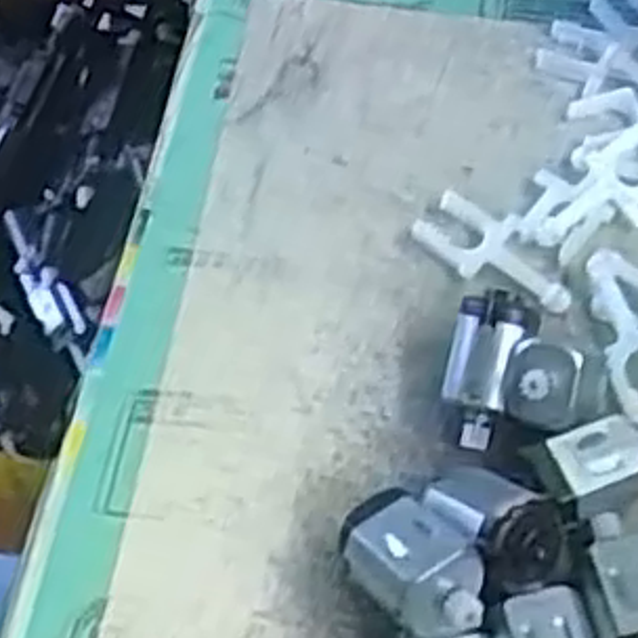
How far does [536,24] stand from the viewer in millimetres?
359

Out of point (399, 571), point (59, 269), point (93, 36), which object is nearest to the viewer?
point (399, 571)

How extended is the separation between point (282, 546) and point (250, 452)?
0.074 ft

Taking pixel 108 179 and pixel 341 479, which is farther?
pixel 108 179

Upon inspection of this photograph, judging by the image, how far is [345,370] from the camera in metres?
0.300

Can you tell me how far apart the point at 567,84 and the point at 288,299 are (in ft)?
0.325

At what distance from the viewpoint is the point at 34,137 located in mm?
681

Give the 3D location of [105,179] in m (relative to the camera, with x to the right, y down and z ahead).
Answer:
(-0.103, -0.069, 0.646)

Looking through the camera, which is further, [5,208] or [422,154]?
[5,208]

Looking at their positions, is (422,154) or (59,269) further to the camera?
(59,269)

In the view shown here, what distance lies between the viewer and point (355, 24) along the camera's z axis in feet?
1.194

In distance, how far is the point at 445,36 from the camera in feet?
1.183

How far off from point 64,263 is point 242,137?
0.315m

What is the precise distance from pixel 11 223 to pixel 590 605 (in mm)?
466

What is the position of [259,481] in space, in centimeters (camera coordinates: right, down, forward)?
(-1.2, 3.4, 28.7)

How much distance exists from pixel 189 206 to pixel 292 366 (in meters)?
0.052

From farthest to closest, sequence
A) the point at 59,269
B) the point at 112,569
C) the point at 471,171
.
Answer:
the point at 59,269 → the point at 471,171 → the point at 112,569

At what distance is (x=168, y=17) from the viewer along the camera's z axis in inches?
29.02

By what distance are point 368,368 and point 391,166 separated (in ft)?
0.196

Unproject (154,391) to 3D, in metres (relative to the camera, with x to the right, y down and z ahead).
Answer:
(-0.037, 0.016, 0.301)

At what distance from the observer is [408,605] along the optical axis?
0.249m

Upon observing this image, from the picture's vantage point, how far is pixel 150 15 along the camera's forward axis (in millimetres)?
743

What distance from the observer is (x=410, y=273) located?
1.030 feet
